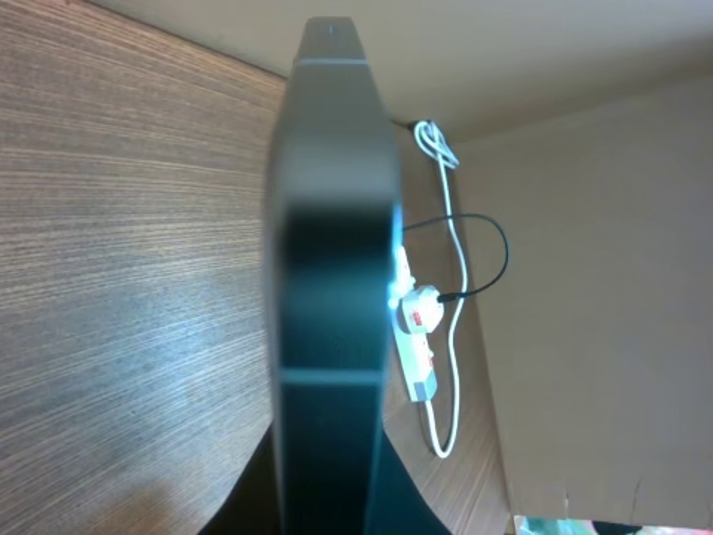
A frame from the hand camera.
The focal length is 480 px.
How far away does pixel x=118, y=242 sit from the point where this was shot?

Roughly 29 cm

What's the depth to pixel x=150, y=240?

Roughly 31 cm

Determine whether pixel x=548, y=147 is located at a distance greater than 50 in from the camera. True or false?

False

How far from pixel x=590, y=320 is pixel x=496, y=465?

Roughly 34 cm

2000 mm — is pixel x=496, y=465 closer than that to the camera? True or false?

True

